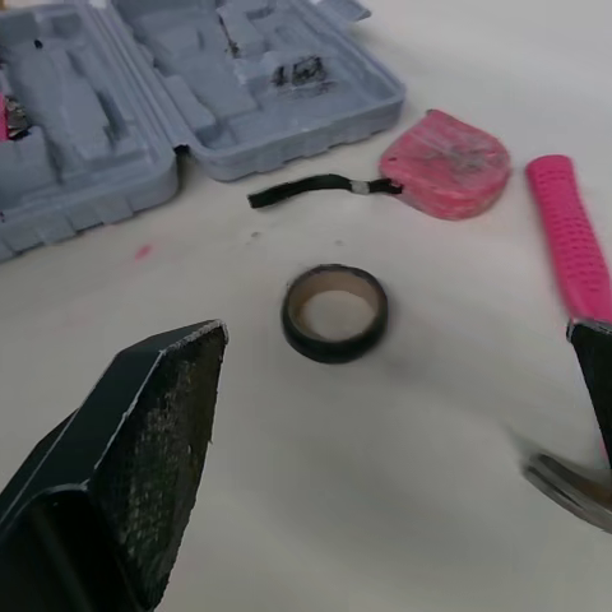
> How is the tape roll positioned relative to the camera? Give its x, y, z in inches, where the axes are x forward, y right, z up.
(8.8, -0.3, 0.5)
